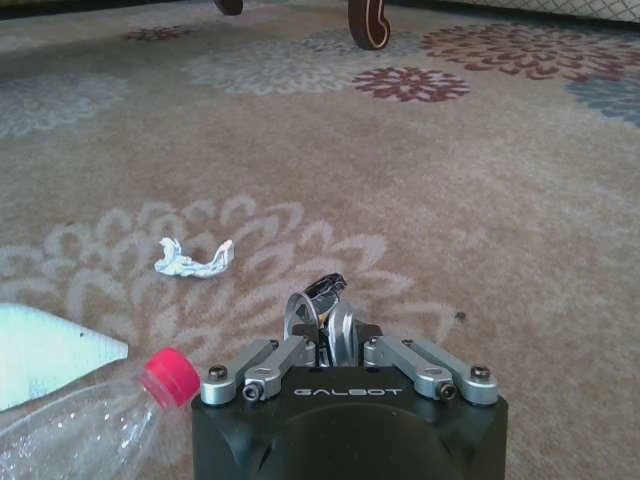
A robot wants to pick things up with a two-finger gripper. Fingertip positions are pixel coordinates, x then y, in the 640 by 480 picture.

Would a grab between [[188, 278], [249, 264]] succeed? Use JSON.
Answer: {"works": false, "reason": "slips"}

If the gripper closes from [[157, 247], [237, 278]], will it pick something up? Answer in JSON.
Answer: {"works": true}

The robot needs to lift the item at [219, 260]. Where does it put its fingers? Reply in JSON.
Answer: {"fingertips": [[175, 286], [200, 259]]}

